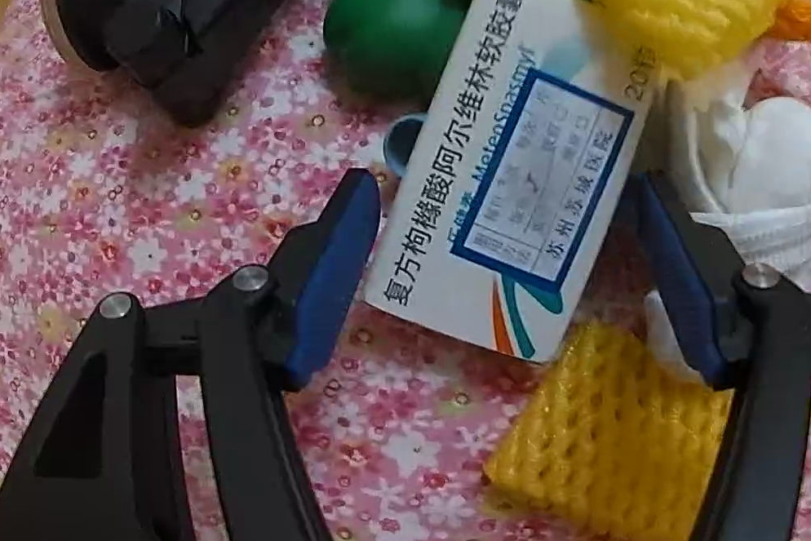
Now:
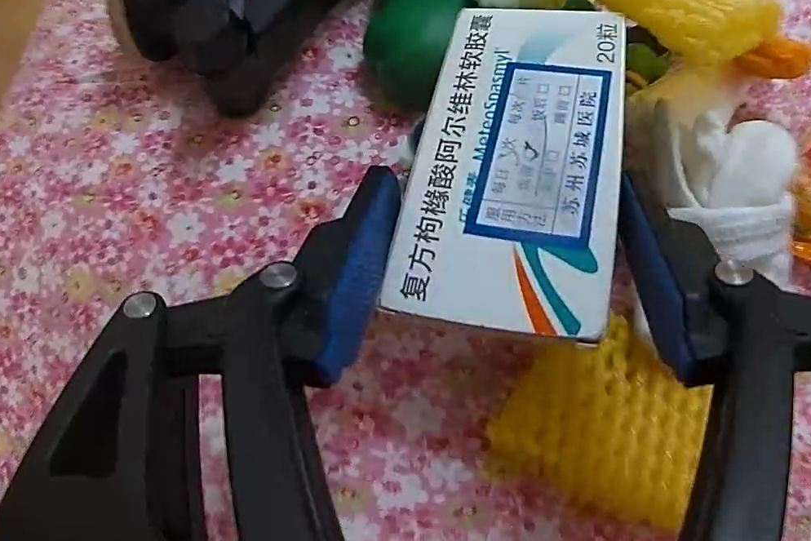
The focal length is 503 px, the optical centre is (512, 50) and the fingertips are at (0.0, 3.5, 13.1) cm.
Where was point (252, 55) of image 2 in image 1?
[198, 57]
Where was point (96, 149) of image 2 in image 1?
[54, 174]
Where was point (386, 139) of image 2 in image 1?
[355, 138]
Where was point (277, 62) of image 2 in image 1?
[232, 59]
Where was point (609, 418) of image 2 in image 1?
[620, 447]
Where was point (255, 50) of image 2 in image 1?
[201, 51]
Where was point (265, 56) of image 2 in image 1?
[215, 55]
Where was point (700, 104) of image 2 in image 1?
[715, 84]
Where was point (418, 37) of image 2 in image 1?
[386, 16]
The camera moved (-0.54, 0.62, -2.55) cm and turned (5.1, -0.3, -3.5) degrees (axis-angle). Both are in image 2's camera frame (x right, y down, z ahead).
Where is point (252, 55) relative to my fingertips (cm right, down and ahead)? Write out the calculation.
Same point in image 1: (198, 57)
Lens distortion: too large to triangulate
Depth ≈ 15.6 cm
Right of the camera ≈ -8.9 cm
Down from the camera ≈ 0.2 cm
Offset = (right, down, depth) − fingertips = (-8.9, 0.2, 15.6) − (0.0, 3.5, 13.1) = (-8.9, -3.3, 2.5) cm
Would the fingertips close on that exact spot? no
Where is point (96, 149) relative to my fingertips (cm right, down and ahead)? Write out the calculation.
Same point in image 1: (54, 174)
Lens distortion: too large to triangulate
Depth ≈ 14.3 cm
Right of the camera ≈ -16.2 cm
Down from the camera ≈ 3.9 cm
Offset = (right, down, depth) − fingertips = (-16.2, 3.9, 14.3) − (0.0, 3.5, 13.1) = (-16.2, 0.4, 1.2) cm
Would the fingertips close on that exact spot? no
